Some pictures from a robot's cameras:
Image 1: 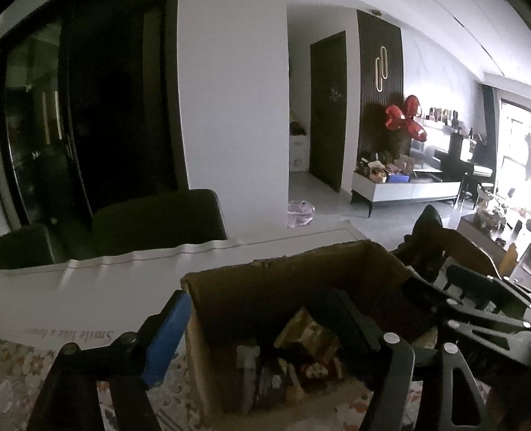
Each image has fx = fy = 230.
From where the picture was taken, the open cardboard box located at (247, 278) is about 0.23 metres away.
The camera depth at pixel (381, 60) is 1.75 metres.
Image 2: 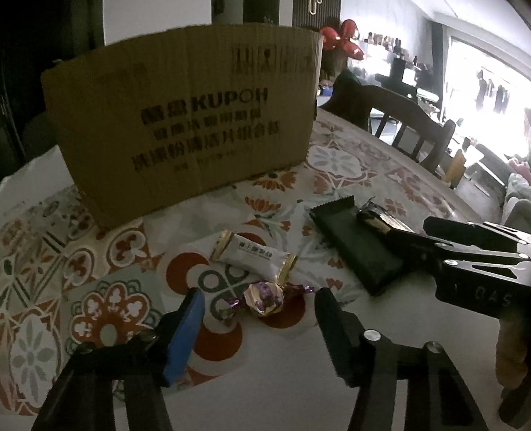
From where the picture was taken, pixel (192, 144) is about 0.17 metres away.
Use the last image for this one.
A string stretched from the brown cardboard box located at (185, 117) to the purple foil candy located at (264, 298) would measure 0.14 metres.
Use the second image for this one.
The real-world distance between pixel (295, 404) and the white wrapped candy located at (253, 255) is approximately 0.10 metres.
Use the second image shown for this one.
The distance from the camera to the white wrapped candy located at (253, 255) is 0.15 metres.
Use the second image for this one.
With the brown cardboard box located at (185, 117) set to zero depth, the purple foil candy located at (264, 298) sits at -0.03 metres.
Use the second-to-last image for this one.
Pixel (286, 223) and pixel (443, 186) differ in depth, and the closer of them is pixel (286, 223).
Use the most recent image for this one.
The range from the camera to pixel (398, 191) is 0.23 metres.
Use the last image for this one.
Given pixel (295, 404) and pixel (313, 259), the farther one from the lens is pixel (313, 259).
